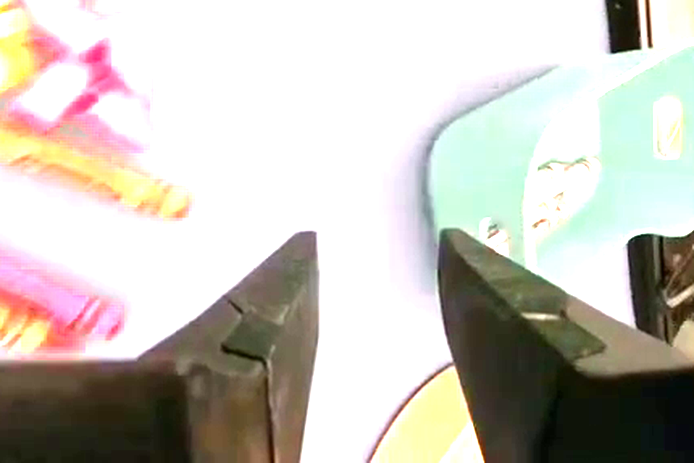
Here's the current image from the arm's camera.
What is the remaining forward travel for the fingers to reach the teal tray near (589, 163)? 18.6 cm
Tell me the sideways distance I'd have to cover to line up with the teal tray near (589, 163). right by 13.9 cm
